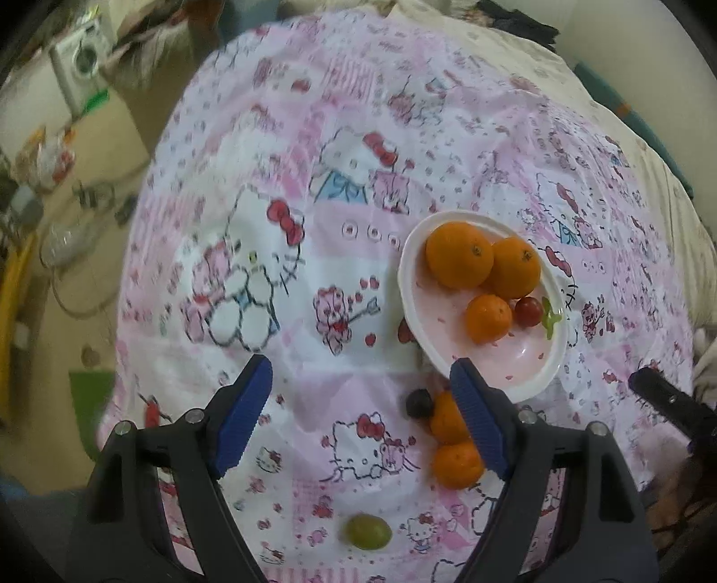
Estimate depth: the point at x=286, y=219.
approximately 0.23 m
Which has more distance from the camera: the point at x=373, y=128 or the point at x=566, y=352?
the point at x=373, y=128
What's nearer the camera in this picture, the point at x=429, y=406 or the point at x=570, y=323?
the point at x=429, y=406
